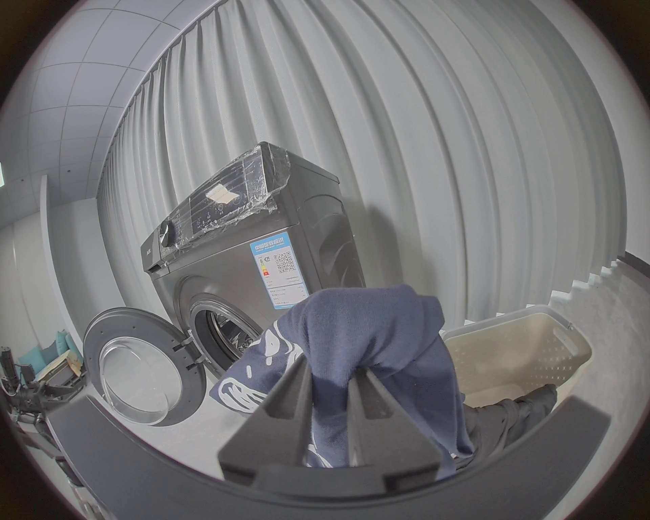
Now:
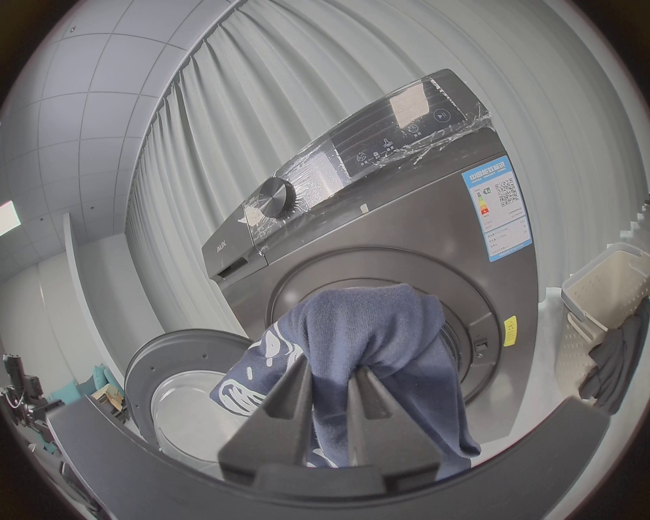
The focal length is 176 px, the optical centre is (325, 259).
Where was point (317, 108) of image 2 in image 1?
[264, 118]
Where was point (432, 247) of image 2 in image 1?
[238, 288]
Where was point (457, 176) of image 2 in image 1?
[246, 245]
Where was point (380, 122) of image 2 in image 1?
[206, 199]
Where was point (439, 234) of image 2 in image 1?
[240, 282]
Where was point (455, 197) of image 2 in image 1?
[246, 260]
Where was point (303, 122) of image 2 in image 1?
[255, 128]
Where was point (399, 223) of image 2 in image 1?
[220, 268]
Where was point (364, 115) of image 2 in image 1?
[204, 188]
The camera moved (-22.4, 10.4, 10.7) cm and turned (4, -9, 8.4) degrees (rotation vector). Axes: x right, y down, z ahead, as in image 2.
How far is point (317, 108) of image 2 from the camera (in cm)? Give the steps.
In image 1: (264, 118)
Lens distortion: too large to triangulate
Depth by eye ~ 62.6 cm
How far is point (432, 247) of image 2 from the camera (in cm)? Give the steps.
In image 1: (238, 288)
Lens distortion: too large to triangulate
Depth by eye ~ 19.4 cm
